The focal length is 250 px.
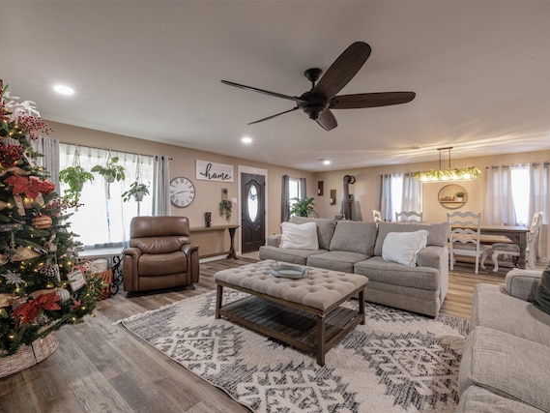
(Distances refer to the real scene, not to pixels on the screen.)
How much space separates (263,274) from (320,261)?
43.6 inches

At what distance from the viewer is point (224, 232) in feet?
18.9

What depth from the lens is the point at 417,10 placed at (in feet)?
4.90

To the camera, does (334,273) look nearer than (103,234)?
Yes

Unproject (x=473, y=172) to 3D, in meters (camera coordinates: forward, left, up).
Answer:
(4.62, -3.60, 0.61)

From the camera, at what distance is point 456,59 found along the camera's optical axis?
201 centimetres

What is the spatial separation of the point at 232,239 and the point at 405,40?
15.2 feet

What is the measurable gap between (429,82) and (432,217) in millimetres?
5034

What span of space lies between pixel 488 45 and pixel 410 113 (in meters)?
1.35

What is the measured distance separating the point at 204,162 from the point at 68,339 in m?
3.72

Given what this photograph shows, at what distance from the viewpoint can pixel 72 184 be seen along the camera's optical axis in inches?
127

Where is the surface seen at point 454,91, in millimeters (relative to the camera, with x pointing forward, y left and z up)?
(2562, -1810, 1158)

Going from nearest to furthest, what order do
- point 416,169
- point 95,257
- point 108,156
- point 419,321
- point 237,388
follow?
point 237,388 < point 419,321 < point 95,257 < point 108,156 < point 416,169

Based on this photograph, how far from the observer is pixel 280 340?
218cm

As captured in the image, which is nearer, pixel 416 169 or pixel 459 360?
pixel 459 360

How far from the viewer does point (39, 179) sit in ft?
6.46

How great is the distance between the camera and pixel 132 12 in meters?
1.53

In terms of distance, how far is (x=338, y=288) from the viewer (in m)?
2.14

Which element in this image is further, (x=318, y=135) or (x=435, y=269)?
(x=318, y=135)

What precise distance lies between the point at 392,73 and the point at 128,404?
311cm

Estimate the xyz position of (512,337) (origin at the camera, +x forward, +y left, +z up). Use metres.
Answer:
(1.36, -1.27, -0.70)

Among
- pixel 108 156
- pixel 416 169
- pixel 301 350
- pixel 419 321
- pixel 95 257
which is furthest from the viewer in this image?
pixel 416 169

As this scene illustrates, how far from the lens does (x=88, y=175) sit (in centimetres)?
331
